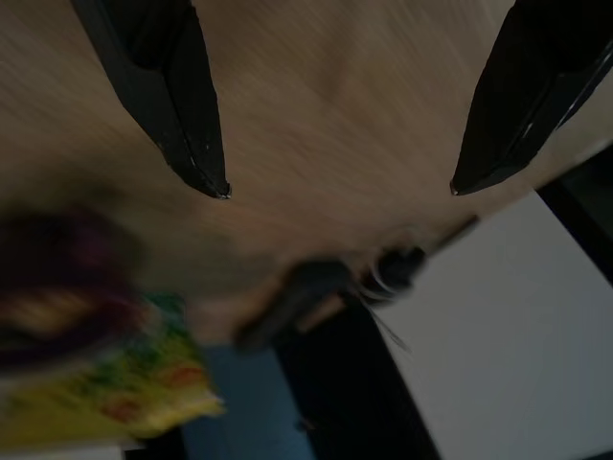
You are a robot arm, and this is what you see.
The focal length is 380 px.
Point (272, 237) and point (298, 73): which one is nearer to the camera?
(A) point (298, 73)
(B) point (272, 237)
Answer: (A) point (298, 73)
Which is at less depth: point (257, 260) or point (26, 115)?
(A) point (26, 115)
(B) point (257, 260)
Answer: (A) point (26, 115)
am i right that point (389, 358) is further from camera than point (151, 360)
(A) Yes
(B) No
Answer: (A) Yes
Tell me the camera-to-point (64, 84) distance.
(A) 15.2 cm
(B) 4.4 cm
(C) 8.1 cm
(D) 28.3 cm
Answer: (A) 15.2 cm
